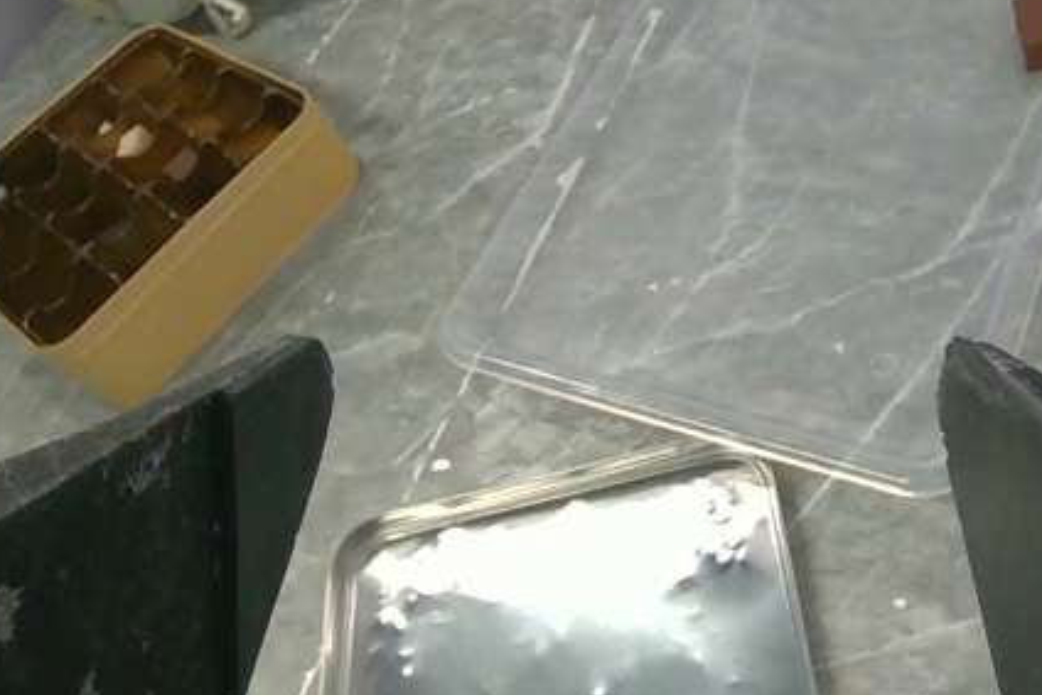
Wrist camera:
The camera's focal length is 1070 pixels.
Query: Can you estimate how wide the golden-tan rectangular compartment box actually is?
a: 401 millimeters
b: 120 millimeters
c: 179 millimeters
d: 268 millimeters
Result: c: 179 millimeters
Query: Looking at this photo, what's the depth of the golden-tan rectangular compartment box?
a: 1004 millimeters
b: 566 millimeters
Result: b: 566 millimeters
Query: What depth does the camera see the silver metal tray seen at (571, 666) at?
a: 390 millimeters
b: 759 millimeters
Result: a: 390 millimeters
